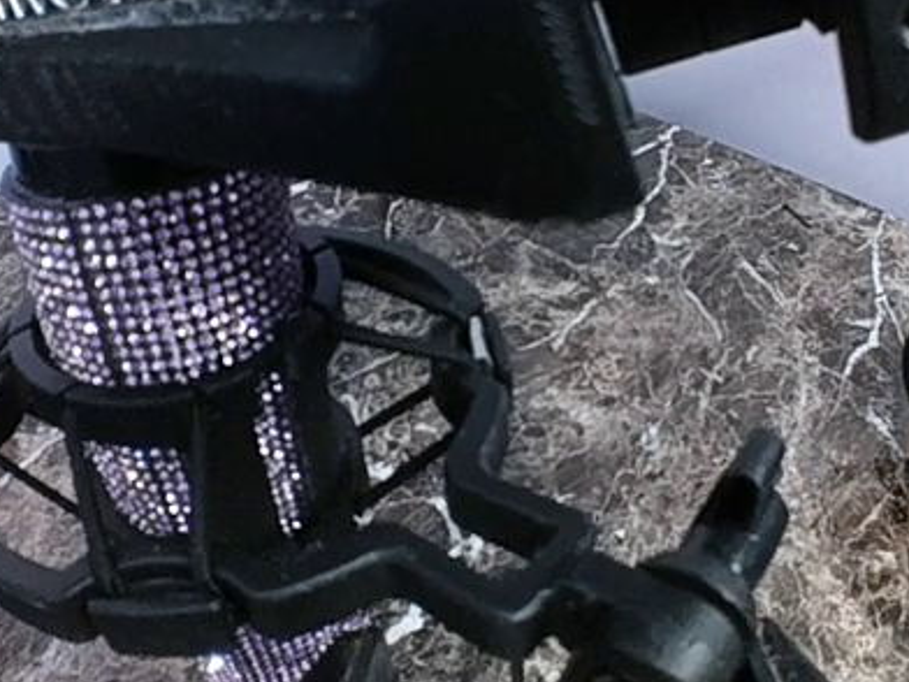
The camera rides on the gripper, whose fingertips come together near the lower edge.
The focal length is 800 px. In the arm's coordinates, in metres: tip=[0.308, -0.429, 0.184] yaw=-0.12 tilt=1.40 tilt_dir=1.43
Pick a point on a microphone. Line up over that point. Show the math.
Microphone: pixel (165, 270)
Where the gripper would land: (558, 662)
Gap right in the image ≈ -0.055 m
Gap up in the image ≈ 0.029 m
Image right, in the arm's axes = (cos(yaw), sin(yaw)) = (cos(-0.12), sin(-0.12)) = (0.993, -0.120)
Image up, in the arm's axes = (-sin(yaw), cos(yaw)) = (0.120, 0.993)
Move = gap right * image right + gap up * image up = -0.055 * (0.993, -0.120) + 0.029 * (0.120, 0.993) = (-0.051, 0.035) m
Goal = tip + move = (0.308, -0.429) + (-0.051, 0.035) = (0.257, -0.394) m
Distance to move = sqrt((-0.051)^2 + 0.035^2) = 0.062 m
Lined up before moving (within 0.02 m)? 0.062 >= 0.02, so no
